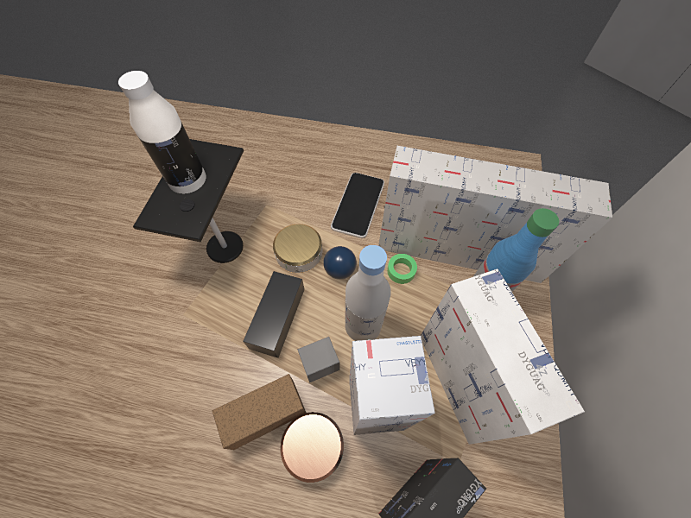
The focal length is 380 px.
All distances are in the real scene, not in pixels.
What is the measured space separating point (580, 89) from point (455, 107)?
64.1 centimetres

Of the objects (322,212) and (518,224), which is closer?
(518,224)

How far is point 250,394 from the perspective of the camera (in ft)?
1.676

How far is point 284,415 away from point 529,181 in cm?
45.3

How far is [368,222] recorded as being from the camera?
70.6cm

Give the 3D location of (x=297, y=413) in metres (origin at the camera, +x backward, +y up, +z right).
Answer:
(-0.520, -0.214, -0.066)

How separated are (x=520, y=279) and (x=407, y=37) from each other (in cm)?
193.3

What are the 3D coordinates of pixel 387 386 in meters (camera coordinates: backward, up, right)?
(-0.371, -0.126, 0.041)

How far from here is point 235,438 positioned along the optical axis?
0.485 metres

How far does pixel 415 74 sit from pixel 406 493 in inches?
73.87

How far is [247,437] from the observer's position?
0.492 metres

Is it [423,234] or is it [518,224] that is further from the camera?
[423,234]

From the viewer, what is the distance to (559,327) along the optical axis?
3.589ft

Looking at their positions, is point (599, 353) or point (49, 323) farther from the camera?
point (599, 353)

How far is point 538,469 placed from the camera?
0.521 metres

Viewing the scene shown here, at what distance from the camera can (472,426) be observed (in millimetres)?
497

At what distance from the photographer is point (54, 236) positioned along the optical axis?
2.281 ft
